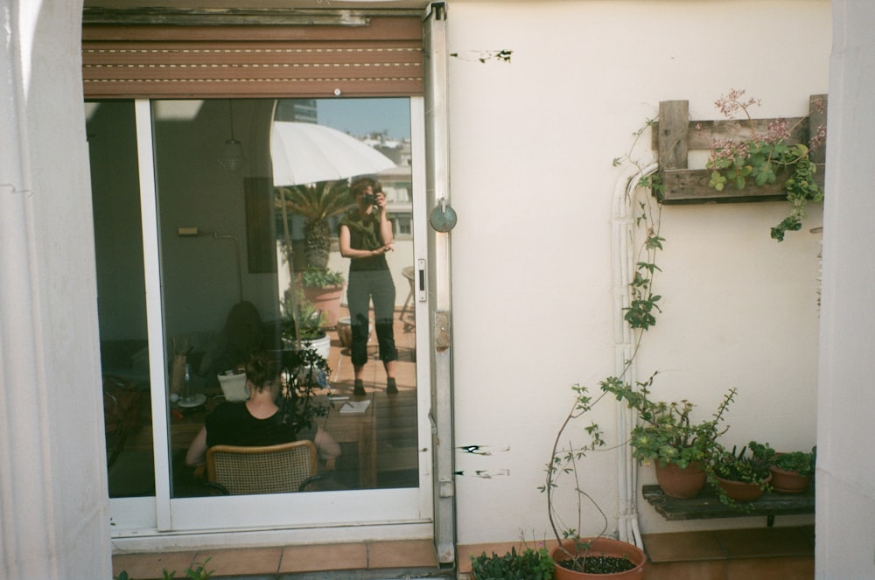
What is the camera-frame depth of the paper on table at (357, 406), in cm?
368.6
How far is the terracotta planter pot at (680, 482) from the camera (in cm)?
325.2
